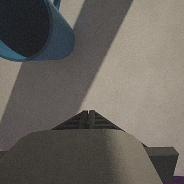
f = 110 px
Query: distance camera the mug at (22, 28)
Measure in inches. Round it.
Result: It's roughly 7 inches from the lens.
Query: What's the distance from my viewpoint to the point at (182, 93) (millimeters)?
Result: Close to 232 millimeters.
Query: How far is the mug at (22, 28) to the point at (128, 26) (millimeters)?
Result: Roughly 177 millimeters.
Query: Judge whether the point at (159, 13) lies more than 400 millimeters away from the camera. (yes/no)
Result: no
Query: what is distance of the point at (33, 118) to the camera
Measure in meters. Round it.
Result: The depth is 0.26 meters.
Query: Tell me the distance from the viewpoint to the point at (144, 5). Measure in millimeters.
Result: Close to 186 millimeters.
